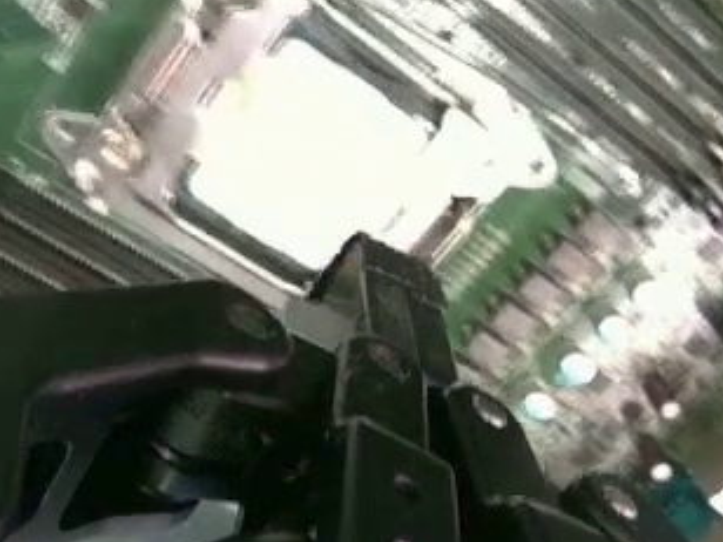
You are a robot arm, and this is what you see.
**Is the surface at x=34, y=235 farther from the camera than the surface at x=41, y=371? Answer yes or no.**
yes

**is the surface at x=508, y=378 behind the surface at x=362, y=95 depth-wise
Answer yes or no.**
yes

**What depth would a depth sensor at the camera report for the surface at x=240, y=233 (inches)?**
Looks like 8.8 in.

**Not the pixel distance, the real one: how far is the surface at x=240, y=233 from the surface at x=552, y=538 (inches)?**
Roughly 5.5 in.

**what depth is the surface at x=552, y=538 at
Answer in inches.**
3.9 in from the camera.

